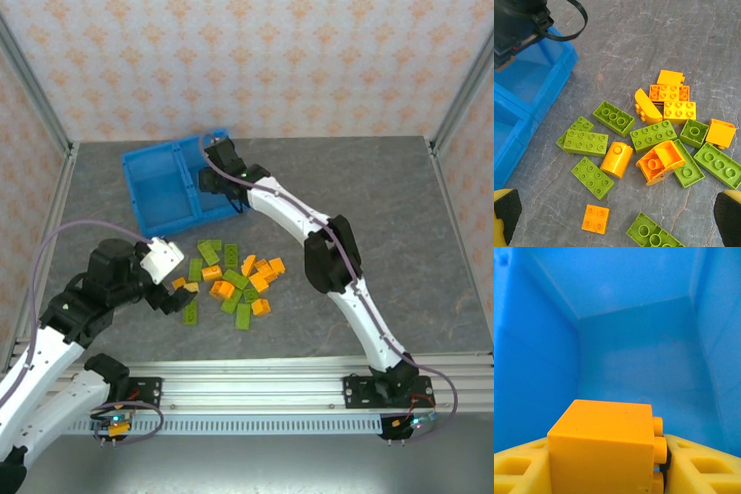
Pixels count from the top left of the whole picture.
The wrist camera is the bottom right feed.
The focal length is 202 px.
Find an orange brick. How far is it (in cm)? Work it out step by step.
Position in the image: (601, 444)
Edge pixels: (548, 446), (654, 446)
Span in the image = 654 - 548 = 106 px
Actual span ≈ 3.6 cm
Distance from the camera = focal length × actual span / span in the image = 202 × 3.6 / 106 = 6.9 cm
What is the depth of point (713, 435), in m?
0.163
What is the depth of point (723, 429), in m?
0.162
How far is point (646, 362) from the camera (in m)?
0.199
